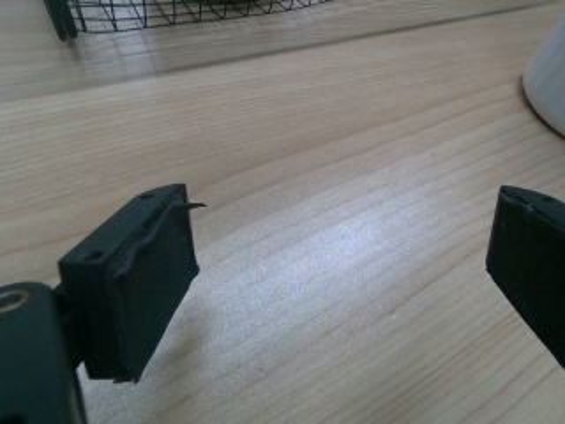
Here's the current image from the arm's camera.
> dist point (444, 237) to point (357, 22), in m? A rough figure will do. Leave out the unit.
0.15
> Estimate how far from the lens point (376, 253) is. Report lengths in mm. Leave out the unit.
146
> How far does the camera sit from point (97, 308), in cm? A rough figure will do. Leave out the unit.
7
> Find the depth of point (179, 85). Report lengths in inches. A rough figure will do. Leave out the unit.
7
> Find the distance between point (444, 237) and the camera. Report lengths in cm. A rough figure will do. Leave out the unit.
15
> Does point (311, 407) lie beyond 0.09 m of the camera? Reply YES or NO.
YES
